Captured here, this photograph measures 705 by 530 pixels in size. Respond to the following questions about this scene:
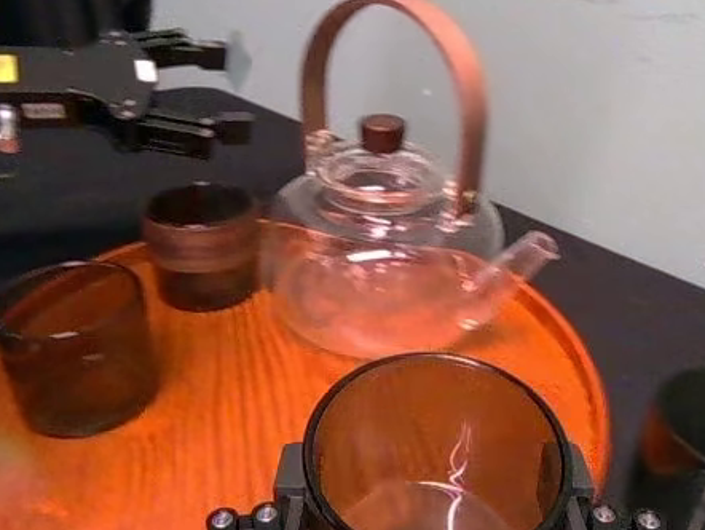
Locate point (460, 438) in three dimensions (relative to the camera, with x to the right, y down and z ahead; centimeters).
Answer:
(3.4, 5.4, 19.3)

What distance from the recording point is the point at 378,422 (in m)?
0.191

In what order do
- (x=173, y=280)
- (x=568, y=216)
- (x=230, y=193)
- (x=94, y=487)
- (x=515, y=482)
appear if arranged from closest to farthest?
1. (x=515, y=482)
2. (x=94, y=487)
3. (x=173, y=280)
4. (x=230, y=193)
5. (x=568, y=216)

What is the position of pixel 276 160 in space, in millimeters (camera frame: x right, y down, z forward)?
(-77, -107, 657)

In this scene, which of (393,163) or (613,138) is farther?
(613,138)

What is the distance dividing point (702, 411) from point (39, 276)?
327mm

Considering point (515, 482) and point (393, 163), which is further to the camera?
point (393, 163)

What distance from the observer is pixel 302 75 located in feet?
1.235

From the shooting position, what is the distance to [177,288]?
15.59 inches

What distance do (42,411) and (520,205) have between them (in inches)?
16.09

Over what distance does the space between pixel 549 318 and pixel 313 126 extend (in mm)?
187

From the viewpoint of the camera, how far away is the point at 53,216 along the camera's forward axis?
0.540m

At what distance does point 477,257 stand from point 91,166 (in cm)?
45.6

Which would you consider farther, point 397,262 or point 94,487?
point 397,262

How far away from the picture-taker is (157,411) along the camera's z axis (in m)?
0.325

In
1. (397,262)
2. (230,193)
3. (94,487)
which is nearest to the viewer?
(94,487)

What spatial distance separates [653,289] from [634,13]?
0.641 feet

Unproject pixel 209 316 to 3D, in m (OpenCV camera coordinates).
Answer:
(-0.088, 0.032, 0.399)

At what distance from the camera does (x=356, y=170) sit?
34.8cm

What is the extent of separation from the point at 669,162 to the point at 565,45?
12.2 cm

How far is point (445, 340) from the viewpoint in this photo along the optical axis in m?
0.343

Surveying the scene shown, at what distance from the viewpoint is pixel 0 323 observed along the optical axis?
28.6 cm

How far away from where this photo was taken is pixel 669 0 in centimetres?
40.6
